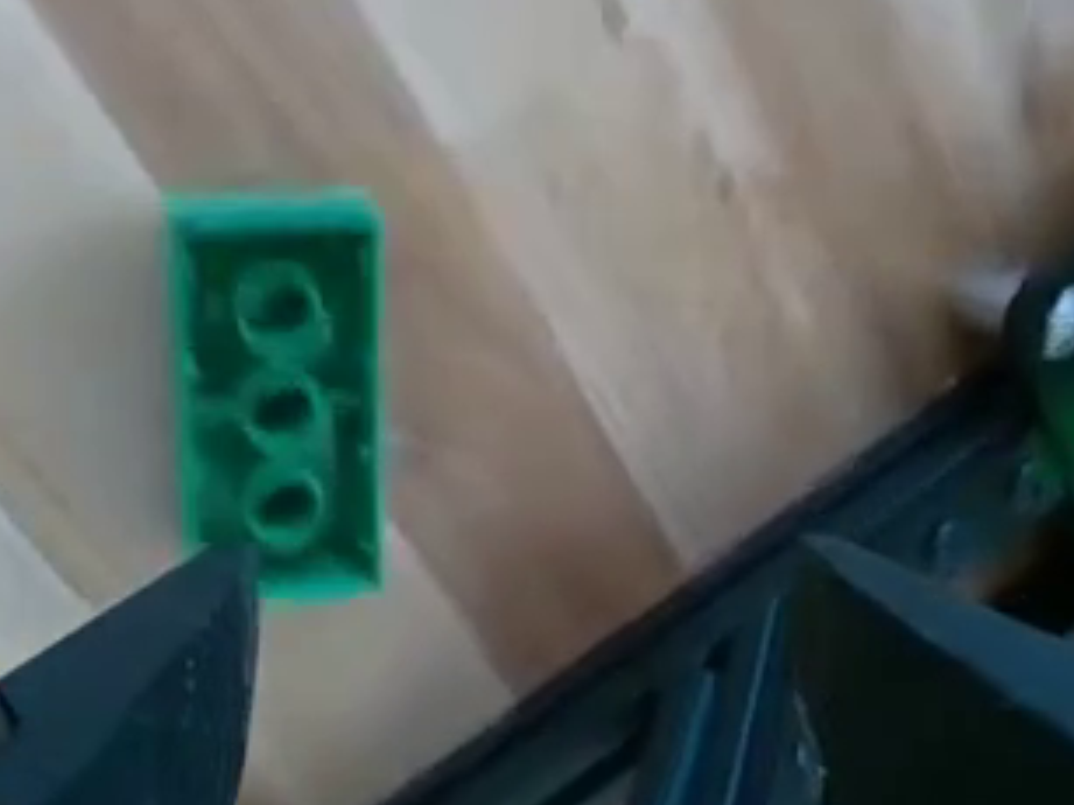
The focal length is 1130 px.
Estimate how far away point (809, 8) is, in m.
0.217
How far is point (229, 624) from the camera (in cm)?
9.1
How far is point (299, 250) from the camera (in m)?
0.178
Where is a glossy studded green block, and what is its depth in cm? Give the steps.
Pixel: (278, 253)
Endpoints: (274, 198), (278, 597)
Apparent span = sqrt((278 - 274)^2 + (597 - 198)^2) = 399 px
Real span ≈ 6.7 cm
Depth = focal length * real span / apparent span = 1130 * 6.7 / 399 = 19.0 cm
